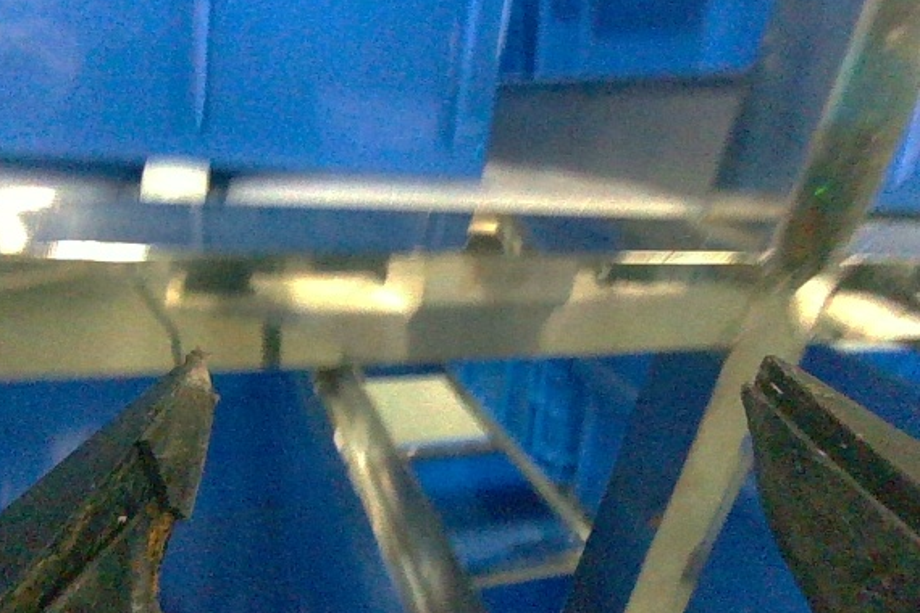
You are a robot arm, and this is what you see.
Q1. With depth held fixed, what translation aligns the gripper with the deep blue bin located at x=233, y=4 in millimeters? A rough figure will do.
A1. It needs 71 mm to the left and 29 mm up.

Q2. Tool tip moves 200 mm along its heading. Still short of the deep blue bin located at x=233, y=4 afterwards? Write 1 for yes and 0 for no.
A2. 0

